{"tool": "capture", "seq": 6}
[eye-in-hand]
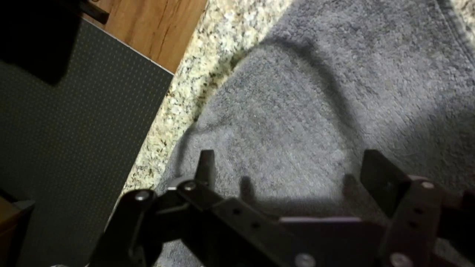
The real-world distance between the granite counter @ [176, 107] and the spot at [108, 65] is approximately 113.7 centimeters.
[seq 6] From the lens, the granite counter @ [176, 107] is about 33.2 centimeters away.
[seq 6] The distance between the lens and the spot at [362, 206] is 30.0 centimeters.
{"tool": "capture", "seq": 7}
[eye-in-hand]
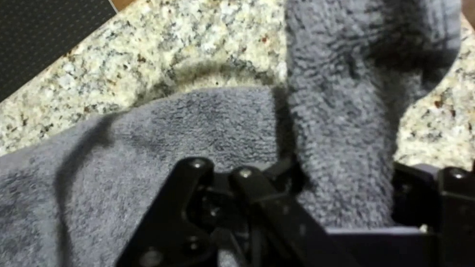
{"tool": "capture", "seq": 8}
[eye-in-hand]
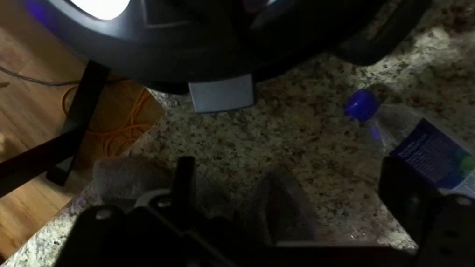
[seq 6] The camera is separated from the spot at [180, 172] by 35.0 centimeters.
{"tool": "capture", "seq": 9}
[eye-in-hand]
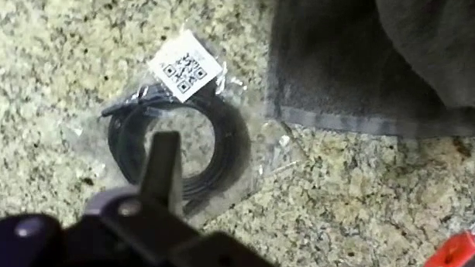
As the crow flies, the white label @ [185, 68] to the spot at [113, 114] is 9.2 centimeters.
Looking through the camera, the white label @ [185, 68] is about 53.4 centimeters away.
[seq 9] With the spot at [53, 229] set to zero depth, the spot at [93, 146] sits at 48.6 centimeters.
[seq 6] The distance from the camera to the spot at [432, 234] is 8.2 centimeters.
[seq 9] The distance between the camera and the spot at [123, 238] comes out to 10.7 centimeters.
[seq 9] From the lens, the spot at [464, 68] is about 41.1 centimeters away.
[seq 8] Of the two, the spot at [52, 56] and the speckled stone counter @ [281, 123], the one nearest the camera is the speckled stone counter @ [281, 123].
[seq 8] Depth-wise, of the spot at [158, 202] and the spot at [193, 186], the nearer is the spot at [158, 202].
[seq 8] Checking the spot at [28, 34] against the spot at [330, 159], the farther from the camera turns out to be the spot at [28, 34].
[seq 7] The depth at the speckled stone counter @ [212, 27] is 25.5 centimeters.
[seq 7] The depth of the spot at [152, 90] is 26.6 centimeters.
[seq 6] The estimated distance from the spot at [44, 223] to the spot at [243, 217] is 206.9 centimeters.
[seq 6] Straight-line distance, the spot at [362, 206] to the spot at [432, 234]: 23.7 centimeters.
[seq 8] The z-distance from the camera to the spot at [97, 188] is 43.4 centimeters.
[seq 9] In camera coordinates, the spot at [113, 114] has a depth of 56.7 centimeters.
